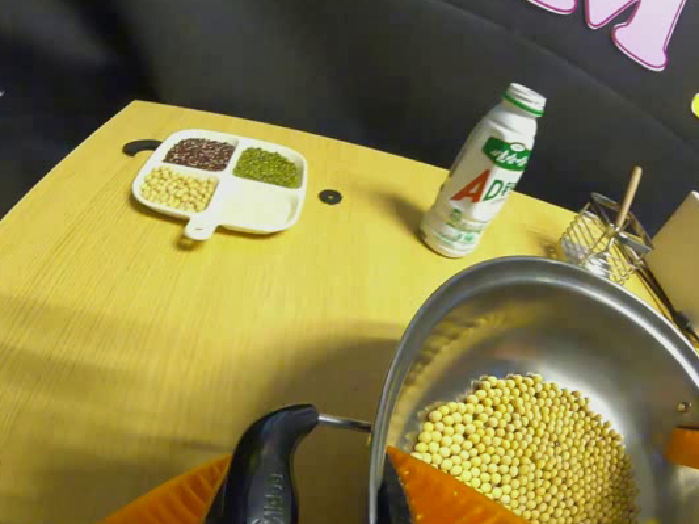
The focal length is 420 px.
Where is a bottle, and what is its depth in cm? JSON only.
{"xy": [495, 151], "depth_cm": 33.2}
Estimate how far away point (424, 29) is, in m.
0.500
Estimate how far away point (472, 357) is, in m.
0.222
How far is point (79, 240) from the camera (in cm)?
30.8
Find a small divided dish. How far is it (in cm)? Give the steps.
Location: (256, 206)
Endpoints: (137, 174), (303, 202)
Size in the image = √((303 − 137)² + (202 − 174)²) = 168 px
Actual size ≈ 16.2 cm
Distance from the camera = focal length × actual size / size in the image = 420 × 16.2 / 168 = 40.5 cm
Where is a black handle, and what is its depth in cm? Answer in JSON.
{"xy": [261, 502], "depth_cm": 9.5}
